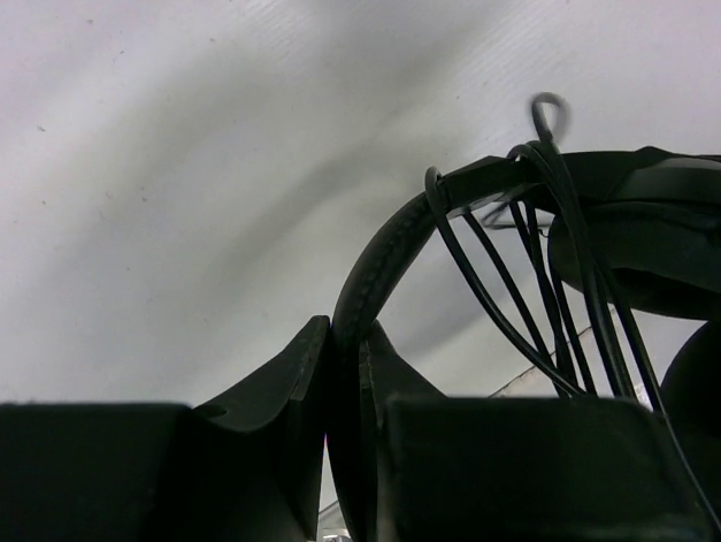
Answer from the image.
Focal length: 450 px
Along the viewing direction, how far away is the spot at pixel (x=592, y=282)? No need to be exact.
14 cm
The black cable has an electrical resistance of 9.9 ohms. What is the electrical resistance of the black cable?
The black cable's resistance is 9.9 ohms.
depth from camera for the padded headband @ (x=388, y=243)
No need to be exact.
13 cm
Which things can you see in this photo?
Black headphones, a looped cable, dark gripper fingers and a white surface.
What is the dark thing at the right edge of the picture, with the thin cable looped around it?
It looks like a pair of black headphones.
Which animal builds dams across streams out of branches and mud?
Beavers build dams out of branches and mud.
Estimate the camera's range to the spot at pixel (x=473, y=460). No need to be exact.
3 cm
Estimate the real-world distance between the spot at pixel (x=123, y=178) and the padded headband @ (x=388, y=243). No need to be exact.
19 cm
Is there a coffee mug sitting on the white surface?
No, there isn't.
